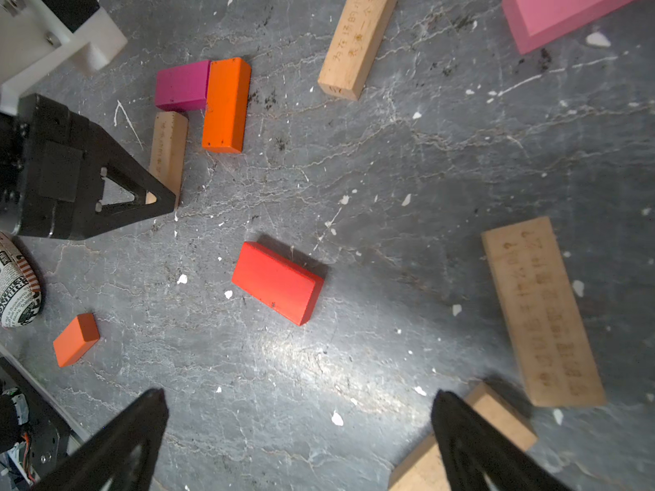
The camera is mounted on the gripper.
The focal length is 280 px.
[INFO] the surface at x=145, y=138 vs the surface at x=389, y=140 nearer camera: The surface at x=389, y=140
[INFO] the surface at x=457, y=413 → the surface at x=72, y=88 length: 0.46 meters
[INFO] depth to the surface at x=457, y=413: 0.09 meters
[INFO] distance from the surface at x=180, y=16 to the surface at x=249, y=378: 0.29 meters
[INFO] nearer of the surface at x=513, y=125 and the surface at x=249, y=378: The surface at x=513, y=125
[INFO] estimated depth of the surface at x=180, y=16: 0.23 meters
[INFO] depth of the surface at x=72, y=88: 0.30 meters
[INFO] dist the surface at x=145, y=138 to the surface at x=389, y=140: 0.23 meters
